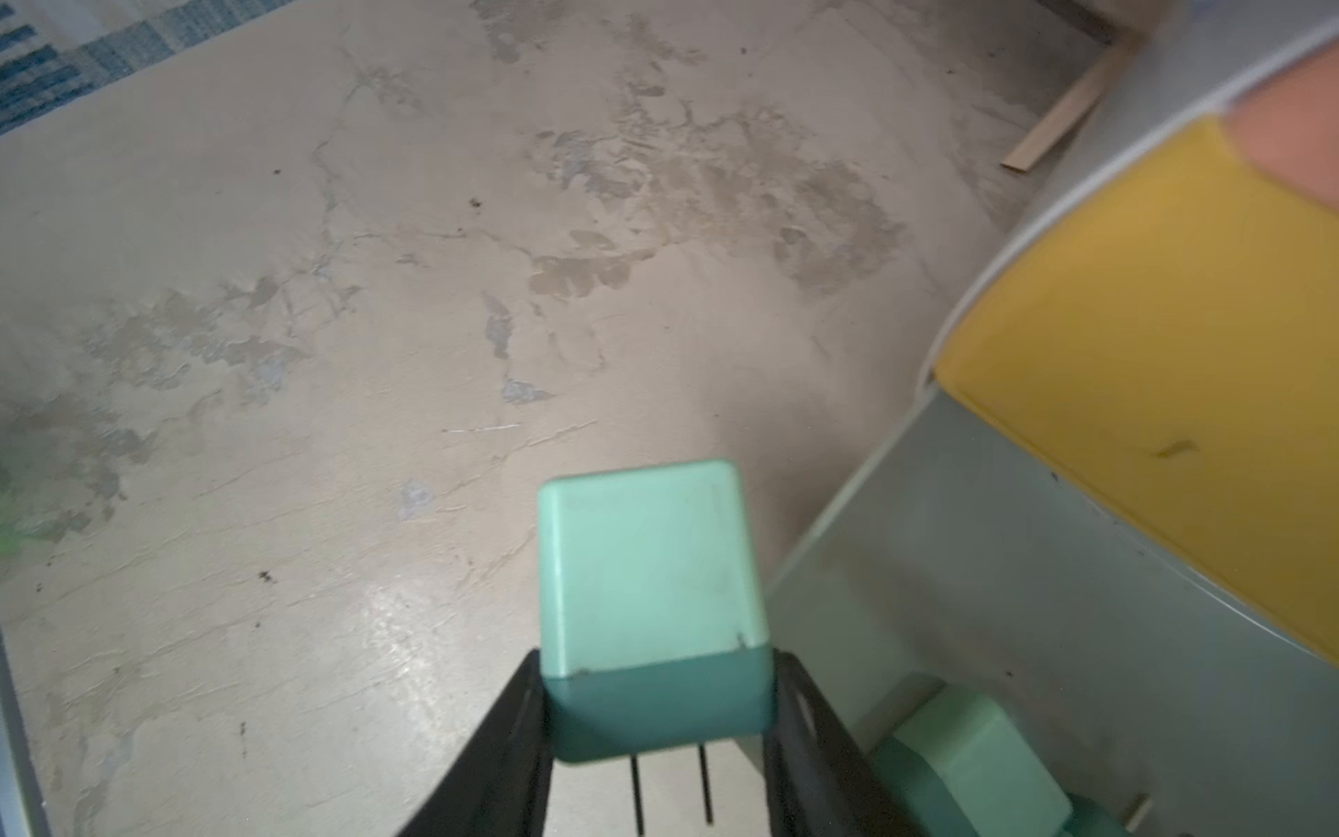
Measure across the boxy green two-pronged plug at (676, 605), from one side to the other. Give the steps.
Physical size ≈ 3.9 cm
Edge pixels: (541, 624), (761, 594)
Size in the image = √((761 − 541)² + (624 − 594)²) = 222 px
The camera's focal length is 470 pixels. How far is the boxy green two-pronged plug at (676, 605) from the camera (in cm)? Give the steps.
Depth = focal length × physical size ÷ size in the image = 470 × 3.9 ÷ 222 = 8.3 cm
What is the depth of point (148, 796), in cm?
19.2
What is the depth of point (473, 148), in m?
0.308
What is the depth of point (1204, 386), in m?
0.096
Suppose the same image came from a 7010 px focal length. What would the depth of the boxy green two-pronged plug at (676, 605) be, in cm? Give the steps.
Depth = focal length × physical size ÷ size in the image = 7010 × 3.9 ÷ 222 = 123.1 cm
